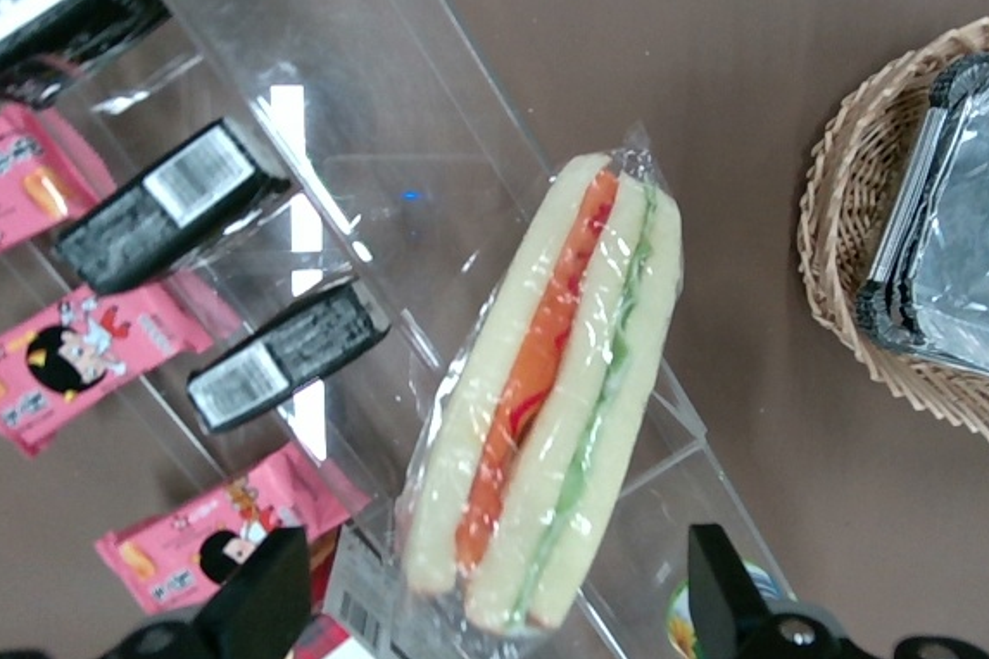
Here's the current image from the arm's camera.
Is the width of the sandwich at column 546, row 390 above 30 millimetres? yes
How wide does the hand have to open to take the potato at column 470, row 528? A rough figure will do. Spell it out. not visible
